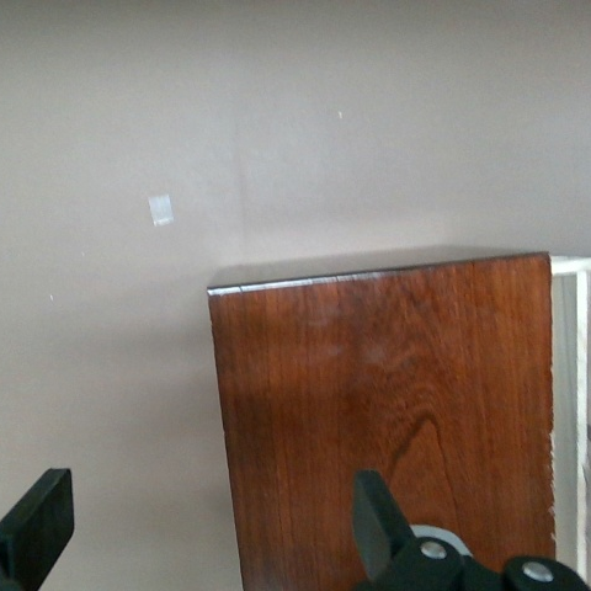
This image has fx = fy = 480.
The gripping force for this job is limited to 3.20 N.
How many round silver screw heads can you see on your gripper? There are two round silver screw heads.
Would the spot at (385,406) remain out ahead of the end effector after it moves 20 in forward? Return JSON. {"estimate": false}
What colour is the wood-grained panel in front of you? The panel is reddish brown.
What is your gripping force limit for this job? My gripping force limit is 3.20 N.
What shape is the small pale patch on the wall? Roughly rectangular
